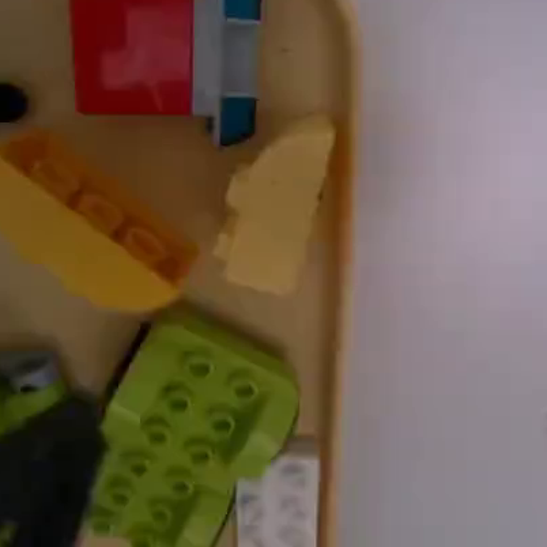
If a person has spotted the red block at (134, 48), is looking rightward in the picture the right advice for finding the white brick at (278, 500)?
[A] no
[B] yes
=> [B] yes
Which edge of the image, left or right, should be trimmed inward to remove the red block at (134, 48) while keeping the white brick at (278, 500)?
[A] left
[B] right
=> [A] left
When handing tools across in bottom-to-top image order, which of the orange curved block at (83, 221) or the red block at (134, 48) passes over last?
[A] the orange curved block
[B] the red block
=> [B] the red block
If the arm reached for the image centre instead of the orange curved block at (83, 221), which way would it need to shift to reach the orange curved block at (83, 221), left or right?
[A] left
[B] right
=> [A] left
